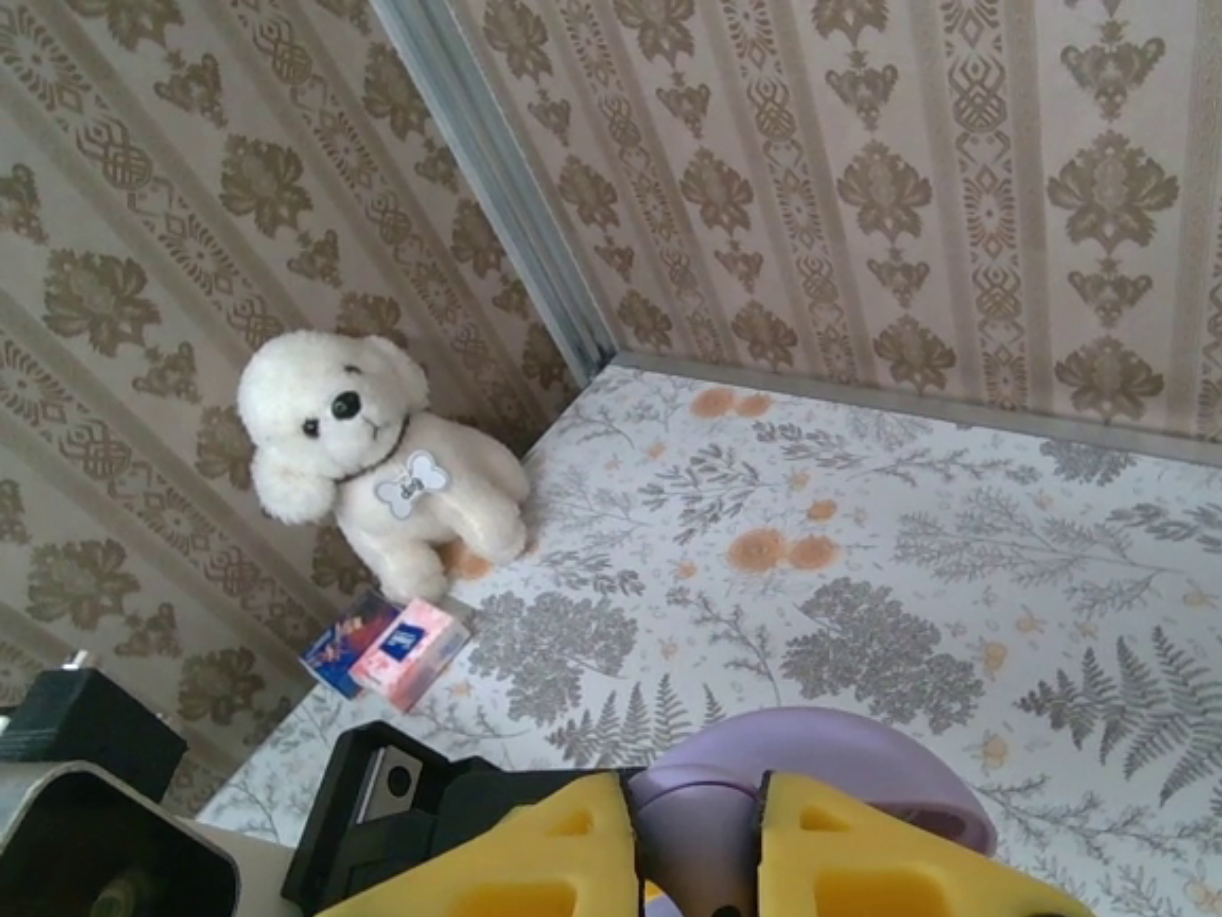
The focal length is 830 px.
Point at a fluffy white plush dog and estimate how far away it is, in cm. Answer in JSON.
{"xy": [342, 425], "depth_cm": 58.0}
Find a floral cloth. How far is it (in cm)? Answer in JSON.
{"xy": [1114, 635], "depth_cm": 45.7}
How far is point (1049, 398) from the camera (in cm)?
59.7
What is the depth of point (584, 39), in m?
0.598
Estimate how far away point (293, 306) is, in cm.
64.0
